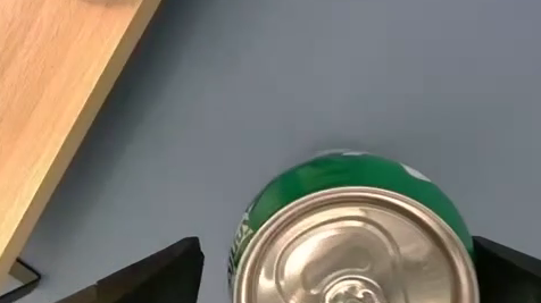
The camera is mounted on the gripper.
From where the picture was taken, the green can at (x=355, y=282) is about 9 cm away.
